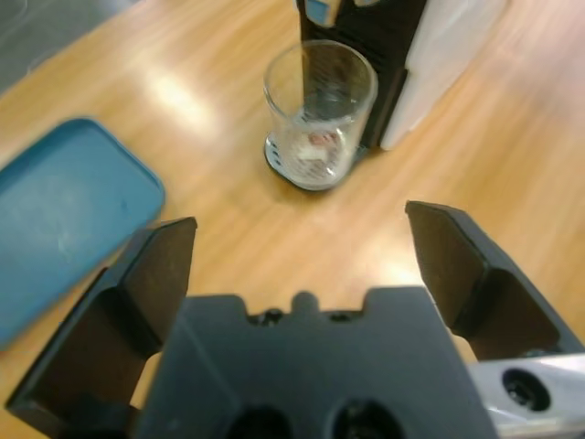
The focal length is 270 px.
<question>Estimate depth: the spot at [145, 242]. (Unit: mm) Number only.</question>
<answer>86</answer>
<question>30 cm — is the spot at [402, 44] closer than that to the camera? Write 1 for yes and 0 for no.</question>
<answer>1</answer>
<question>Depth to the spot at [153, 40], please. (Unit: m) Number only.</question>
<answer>0.347</answer>
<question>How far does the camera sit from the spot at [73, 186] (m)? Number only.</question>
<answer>0.275</answer>
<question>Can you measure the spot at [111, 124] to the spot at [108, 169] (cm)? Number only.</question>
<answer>6.1</answer>
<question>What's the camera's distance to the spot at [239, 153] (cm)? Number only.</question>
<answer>28.7</answer>
